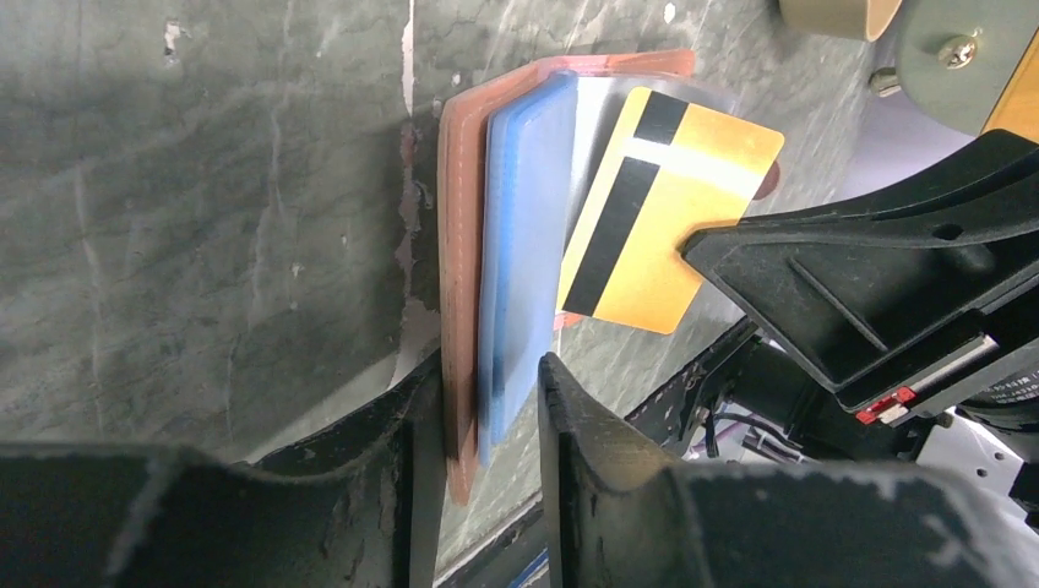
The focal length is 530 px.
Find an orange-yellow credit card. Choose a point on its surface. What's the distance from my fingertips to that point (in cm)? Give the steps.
Where the fingertips would meet: at (496, 359), depth ≈ 14.9 cm
Orange-yellow credit card: at (686, 159), depth ≈ 17.4 cm
Ahead = object depth - fingertip depth = 17.4 - 14.9 = 2.5 cm
Right of the fingertips ≈ 6.2 cm
Down from the fingertips ≈ -6.3 cm
Distance = sqrt(ahead^2 + right^2 + down^2) = sqrt(2.5^2 + 6.2^2 + (-6.3)^2) = 9.2 cm
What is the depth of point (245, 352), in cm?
11.9
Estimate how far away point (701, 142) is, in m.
0.171
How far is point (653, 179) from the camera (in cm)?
17.7
